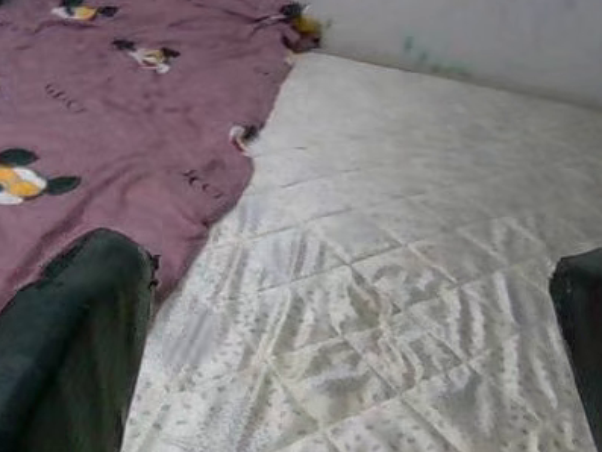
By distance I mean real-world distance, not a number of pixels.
Going straight from the spot at 319,23 to the spot at 469,120 covers 42.4 cm.
Measured from the camera, the spot at 413,352 is 64.2 cm away.
Comparing how far the spot at 243,317 and the spot at 313,204 are from the camera, the nearer is the spot at 243,317.
Judging by eye, the spot at 243,343 is 61.7 cm from the camera.
The scene depth at the spot at 40,188 is 76.8 cm.
The depth offset of the spot at 319,23 relative to the spot at 469,120 is 19.4 cm.
Straight-line distance, the spot at 313,204 to the spot at 40,188: 34.9 cm.
